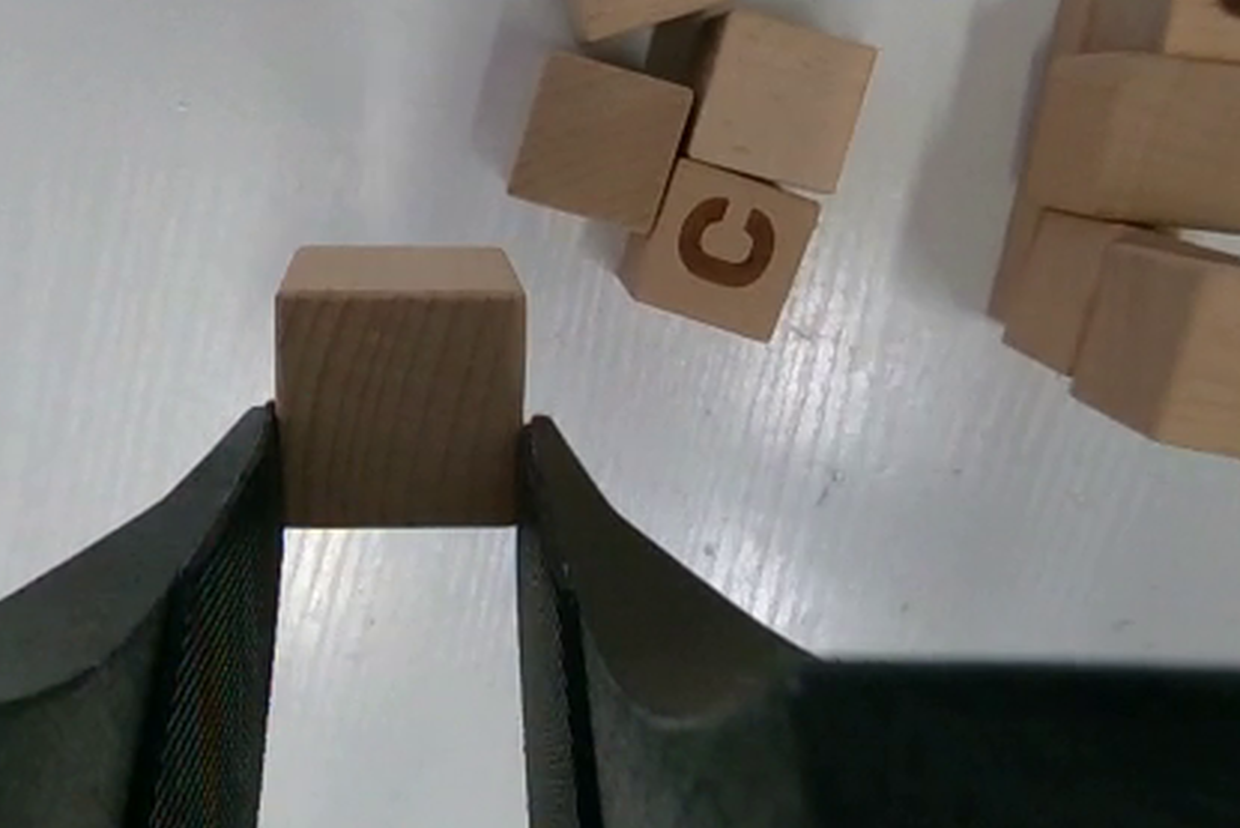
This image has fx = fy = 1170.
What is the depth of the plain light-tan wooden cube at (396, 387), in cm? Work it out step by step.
Physical size: about 3.0 cm
Opposite edges: (276, 387), (524, 387)
Size in the image = 524 - 276 = 248 px
Depth = focal length * physical size / size in the image = 1170 * 3.0 / 248 = 14.2 cm
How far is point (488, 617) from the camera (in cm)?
8.4
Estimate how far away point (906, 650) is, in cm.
27.5
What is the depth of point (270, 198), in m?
0.263
